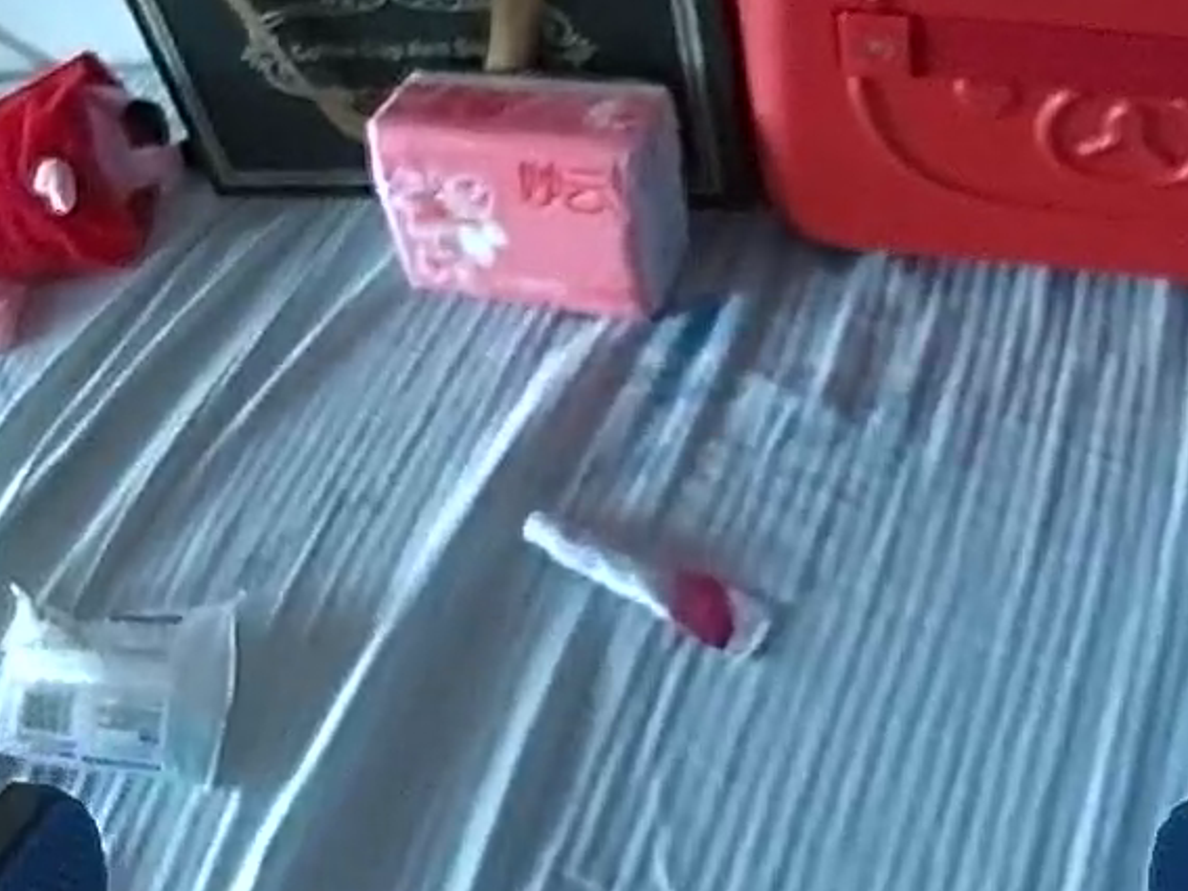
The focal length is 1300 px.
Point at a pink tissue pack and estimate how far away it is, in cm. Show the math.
Position in the image: (529, 198)
Endpoints: (374, 181), (687, 206)
Span in the image = √((687 - 374)² + (206 - 181)²) = 314 px
Real span ≈ 13.1 cm
Depth = focal length · real span / span in the image = 1300 · 13.1 / 314 = 54.2 cm
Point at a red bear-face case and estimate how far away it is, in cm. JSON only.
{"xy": [1136, 40], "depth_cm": 40.2}
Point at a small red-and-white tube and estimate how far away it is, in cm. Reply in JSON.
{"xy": [654, 585], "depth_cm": 45.3}
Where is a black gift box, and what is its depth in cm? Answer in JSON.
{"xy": [424, 19], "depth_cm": 52.3}
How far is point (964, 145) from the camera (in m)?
0.460
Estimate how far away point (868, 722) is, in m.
0.414
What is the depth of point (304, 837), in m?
0.418
